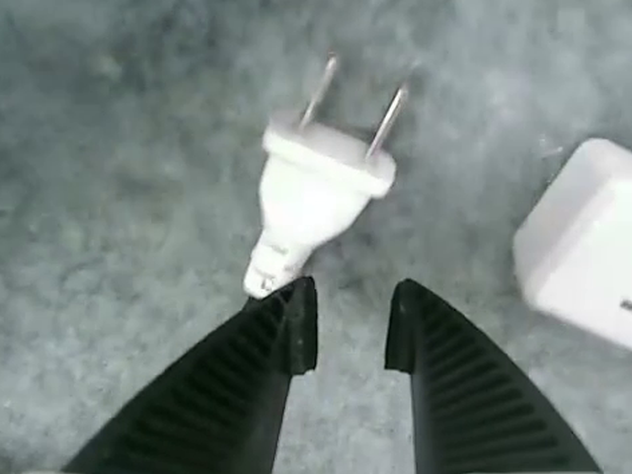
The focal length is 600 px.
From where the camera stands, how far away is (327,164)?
10.4 centimetres

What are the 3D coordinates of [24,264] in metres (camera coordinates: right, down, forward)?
(-0.064, 0.006, 0.140)

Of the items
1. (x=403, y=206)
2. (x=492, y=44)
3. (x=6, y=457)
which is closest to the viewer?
(x=492, y=44)

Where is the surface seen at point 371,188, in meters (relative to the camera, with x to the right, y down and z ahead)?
(0.010, -0.009, 0.106)

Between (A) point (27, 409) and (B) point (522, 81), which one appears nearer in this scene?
(B) point (522, 81)

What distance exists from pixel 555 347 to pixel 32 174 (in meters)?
0.120

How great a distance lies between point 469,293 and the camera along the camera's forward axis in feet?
0.435

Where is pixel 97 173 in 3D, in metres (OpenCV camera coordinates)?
(-0.043, -0.013, 0.124)

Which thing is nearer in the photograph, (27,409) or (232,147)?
(232,147)

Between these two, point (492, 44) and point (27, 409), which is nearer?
point (492, 44)

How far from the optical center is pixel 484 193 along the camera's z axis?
118 millimetres

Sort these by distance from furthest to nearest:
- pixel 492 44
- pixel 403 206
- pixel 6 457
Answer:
pixel 6 457
pixel 403 206
pixel 492 44

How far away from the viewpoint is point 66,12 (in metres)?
0.106

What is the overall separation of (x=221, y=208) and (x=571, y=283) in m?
0.069

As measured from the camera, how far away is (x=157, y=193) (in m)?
0.126

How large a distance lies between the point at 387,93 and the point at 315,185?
2.1 cm

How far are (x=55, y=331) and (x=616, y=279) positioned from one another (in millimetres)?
125

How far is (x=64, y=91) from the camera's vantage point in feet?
0.376

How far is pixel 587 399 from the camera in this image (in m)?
0.148

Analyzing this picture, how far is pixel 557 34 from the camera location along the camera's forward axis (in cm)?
9.8

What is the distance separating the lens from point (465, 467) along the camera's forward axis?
82mm

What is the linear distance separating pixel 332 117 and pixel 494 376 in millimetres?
54
